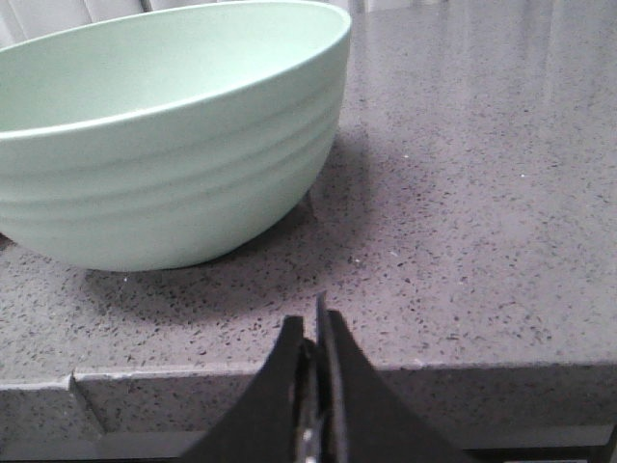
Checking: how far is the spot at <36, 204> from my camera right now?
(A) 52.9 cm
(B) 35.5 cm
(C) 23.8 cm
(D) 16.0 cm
D
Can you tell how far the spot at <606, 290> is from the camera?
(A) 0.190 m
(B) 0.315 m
A
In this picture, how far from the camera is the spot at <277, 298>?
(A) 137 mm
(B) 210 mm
B
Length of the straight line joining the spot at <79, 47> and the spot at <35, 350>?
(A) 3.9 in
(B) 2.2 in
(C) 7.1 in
C
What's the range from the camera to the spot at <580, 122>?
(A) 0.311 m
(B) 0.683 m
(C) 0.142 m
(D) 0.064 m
A
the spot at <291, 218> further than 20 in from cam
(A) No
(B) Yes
A
